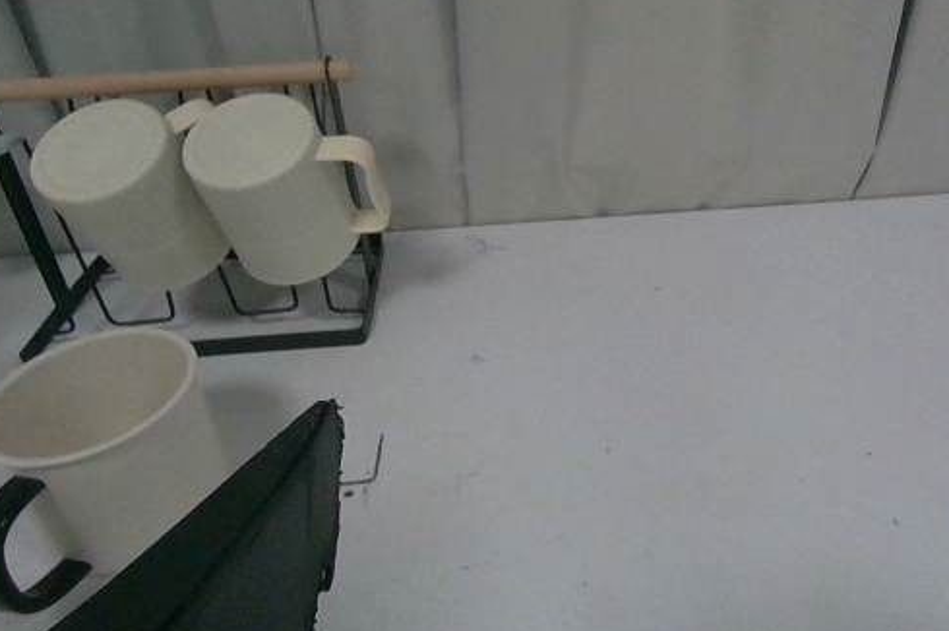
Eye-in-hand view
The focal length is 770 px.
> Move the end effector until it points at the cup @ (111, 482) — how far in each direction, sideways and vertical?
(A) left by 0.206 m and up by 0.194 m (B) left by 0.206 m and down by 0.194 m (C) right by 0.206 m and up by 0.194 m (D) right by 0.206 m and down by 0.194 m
(B) left by 0.206 m and down by 0.194 m
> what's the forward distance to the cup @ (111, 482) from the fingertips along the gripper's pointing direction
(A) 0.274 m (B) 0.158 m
(B) 0.158 m
